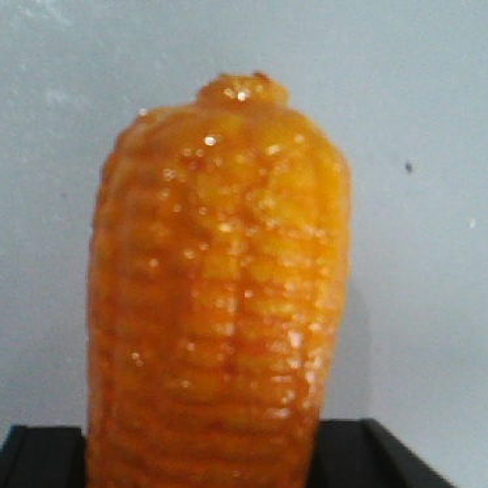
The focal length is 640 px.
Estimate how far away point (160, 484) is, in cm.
9.3
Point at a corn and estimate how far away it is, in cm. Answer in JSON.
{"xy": [219, 247], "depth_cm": 8.7}
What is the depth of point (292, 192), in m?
0.09
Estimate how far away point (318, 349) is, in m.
0.09
